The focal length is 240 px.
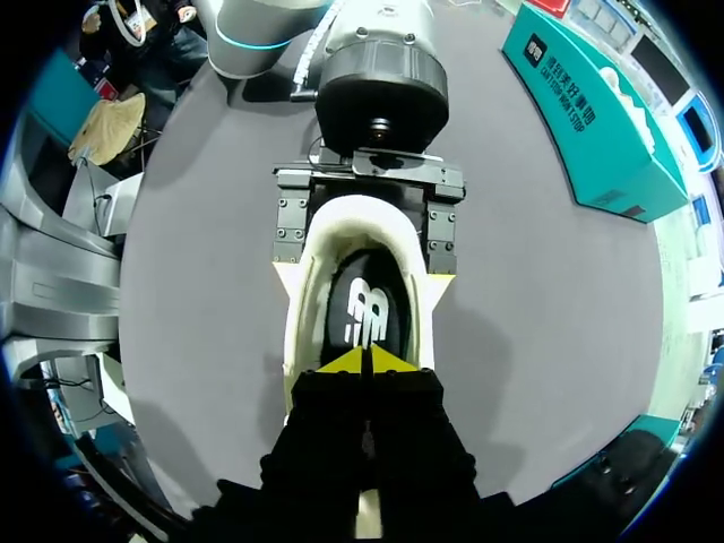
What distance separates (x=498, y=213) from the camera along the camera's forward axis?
0.21 meters

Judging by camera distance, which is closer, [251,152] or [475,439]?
[475,439]

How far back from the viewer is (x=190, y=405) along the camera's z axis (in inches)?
6.80

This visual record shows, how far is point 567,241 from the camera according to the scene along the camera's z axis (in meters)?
0.21

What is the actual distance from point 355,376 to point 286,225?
0.10 metres

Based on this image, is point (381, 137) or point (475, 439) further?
point (475, 439)

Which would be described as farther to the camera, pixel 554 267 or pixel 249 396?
pixel 554 267

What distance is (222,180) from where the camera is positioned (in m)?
0.22

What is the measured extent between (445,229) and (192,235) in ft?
0.82

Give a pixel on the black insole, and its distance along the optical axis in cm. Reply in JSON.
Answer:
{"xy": [364, 308], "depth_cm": 15.5}

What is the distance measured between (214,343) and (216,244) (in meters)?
0.10

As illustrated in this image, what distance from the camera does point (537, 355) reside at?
183 millimetres

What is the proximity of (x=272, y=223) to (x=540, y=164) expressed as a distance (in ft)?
1.05

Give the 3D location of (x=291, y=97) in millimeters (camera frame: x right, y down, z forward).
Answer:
(-59, -125, 148)

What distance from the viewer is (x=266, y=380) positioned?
0.18m

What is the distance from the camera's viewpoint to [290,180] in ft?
0.48

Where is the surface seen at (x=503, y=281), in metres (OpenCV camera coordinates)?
(0.129, 0.020, 0.199)

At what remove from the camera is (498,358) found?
0.18 m
